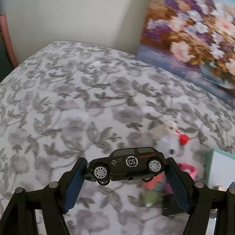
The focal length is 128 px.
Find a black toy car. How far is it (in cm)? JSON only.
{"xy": [127, 167], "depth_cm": 9.6}
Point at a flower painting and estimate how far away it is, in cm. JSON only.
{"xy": [214, 44], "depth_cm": 27.8}
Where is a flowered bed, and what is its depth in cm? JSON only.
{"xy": [52, 99], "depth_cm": 31.8}
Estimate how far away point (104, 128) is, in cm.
28.8
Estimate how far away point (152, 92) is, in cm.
36.3
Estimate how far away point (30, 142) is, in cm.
24.8
